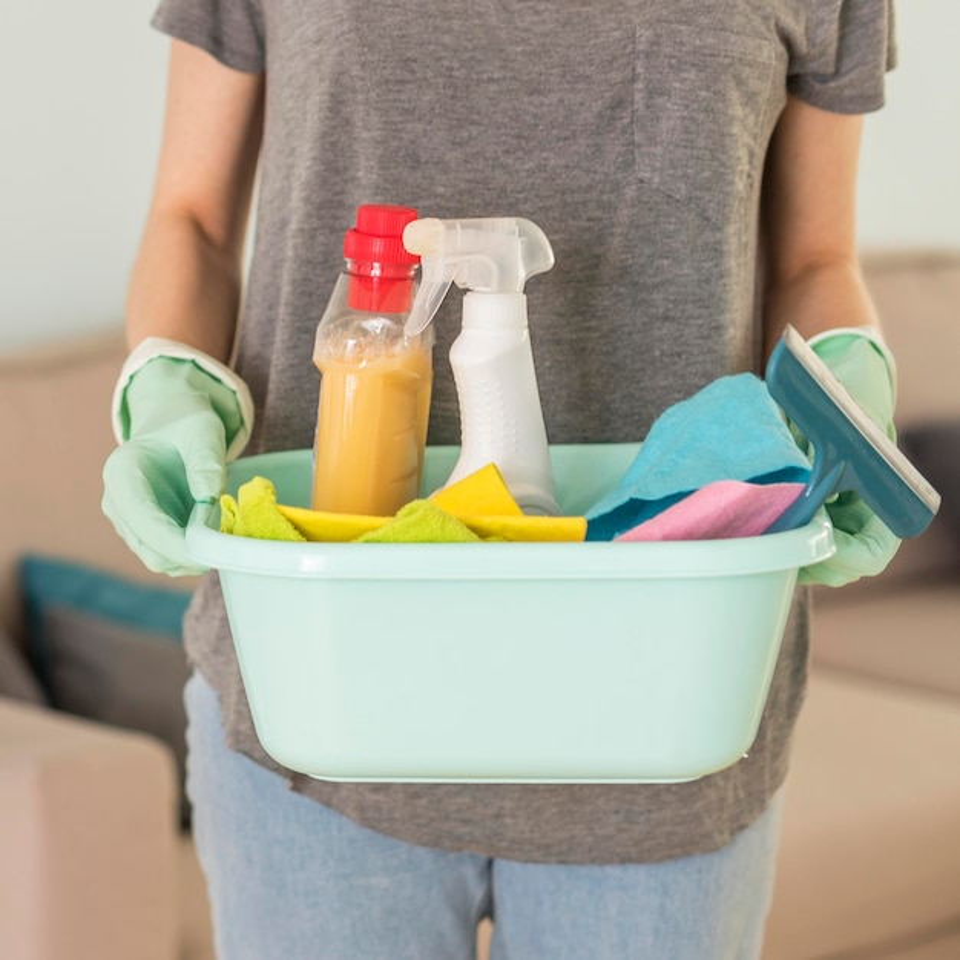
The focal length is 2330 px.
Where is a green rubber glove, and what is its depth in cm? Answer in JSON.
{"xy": [851, 508], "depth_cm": 148.2}
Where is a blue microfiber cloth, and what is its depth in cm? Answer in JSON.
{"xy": [703, 453], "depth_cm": 140.6}
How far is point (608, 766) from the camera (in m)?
1.367
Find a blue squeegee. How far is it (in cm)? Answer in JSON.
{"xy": [844, 445], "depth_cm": 132.5}
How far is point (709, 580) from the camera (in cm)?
130.3
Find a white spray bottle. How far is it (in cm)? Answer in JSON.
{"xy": [489, 344], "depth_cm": 146.1}
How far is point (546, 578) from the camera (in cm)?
129.6
